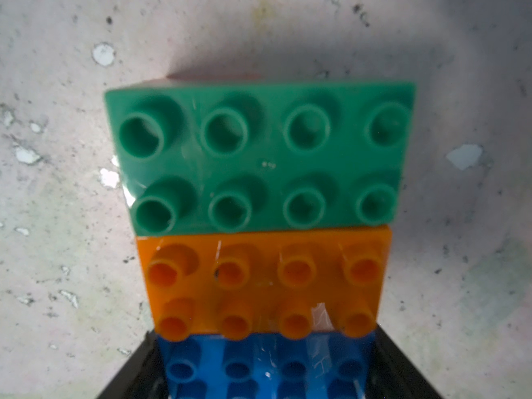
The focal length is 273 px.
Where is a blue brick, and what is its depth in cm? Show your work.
Position in the image: (266, 370)
Opposite edges: (165, 370), (368, 370)
Size in the image = 368 − 165 = 203 px
Physical size ≈ 5.9 cm
Depth = focal length × physical size ÷ size in the image = 273 × 5.9 ÷ 203 = 7.9 cm
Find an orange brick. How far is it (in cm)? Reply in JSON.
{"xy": [263, 282], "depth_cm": 7.2}
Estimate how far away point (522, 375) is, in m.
0.136
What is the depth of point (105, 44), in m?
0.084
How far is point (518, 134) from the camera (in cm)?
9.3
